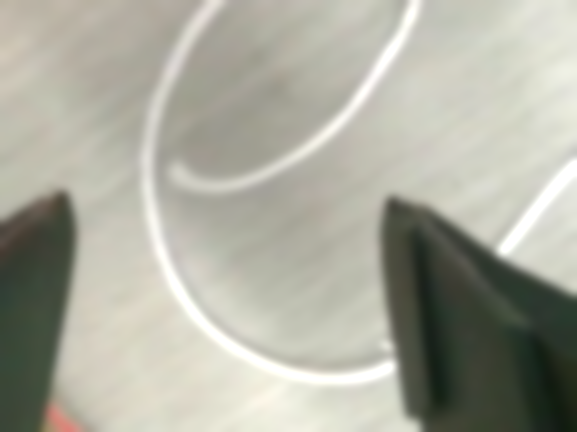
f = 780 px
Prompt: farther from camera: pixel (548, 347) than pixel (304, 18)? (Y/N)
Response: N

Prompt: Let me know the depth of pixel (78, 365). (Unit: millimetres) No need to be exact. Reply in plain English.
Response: Seen from the camera, pixel (78, 365) lies at a depth of 261 mm.

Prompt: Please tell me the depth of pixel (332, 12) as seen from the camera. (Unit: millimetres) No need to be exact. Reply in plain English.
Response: From the lens, pixel (332, 12) is about 226 mm away.

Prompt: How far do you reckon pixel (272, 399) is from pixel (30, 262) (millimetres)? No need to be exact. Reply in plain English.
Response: Measured in 3D, the distance from pixel (272, 399) to pixel (30, 262) is 150 mm.

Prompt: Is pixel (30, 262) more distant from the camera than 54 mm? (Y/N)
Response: Y

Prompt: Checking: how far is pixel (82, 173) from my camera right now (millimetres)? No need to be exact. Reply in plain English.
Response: In this image, the depth of pixel (82, 173) is roughly 246 mm.

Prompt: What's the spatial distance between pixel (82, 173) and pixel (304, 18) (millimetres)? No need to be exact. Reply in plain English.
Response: The direct distance between pixel (82, 173) and pixel (304, 18) works out to 86 mm.

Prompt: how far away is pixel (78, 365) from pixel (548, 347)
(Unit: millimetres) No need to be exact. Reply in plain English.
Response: The distance from pixel (548, 347) to pixel (78, 365) is 206 mm.

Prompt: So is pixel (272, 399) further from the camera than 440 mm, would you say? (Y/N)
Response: N

